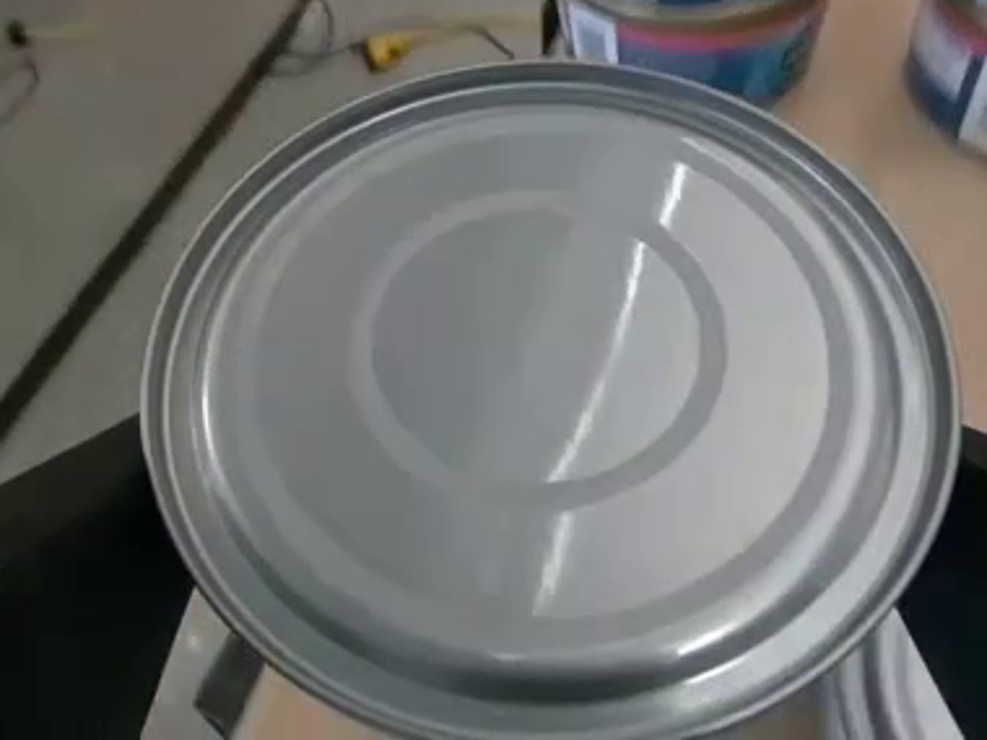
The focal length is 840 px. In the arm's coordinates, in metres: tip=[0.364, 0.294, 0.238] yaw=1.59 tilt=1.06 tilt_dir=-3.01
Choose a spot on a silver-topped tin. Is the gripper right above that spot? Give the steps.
Silver-topped tin: pixel (549, 357)
Going straight down, the gripper lands at: (537, 429)
Error right in the image ≈ 0.004 m
Error up in the image ≈ -0.003 m
Image right, in the arm's axes = (cos(yaw), sin(yaw)) = (cos(1.59), sin(1.59)) = (-0.019, 1.000)
Image up, in the arm's axes = (-sin(yaw), cos(yaw)) = (-1.000, -0.019)
Move = error right × image right + error up × image up = 0.004 × (-0.019, 1.000) + (-0.003) × (-1.000, -0.019) = (0.003, 0.004) m
Target = tip + move = (0.364, 0.294) + (0.003, 0.004) = (0.367, 0.298) m
Length of the move = √(0.003² + 0.004²) = 0.005 m
Lined up (within 0.02 m)? 0.005 < 0.02, so yes
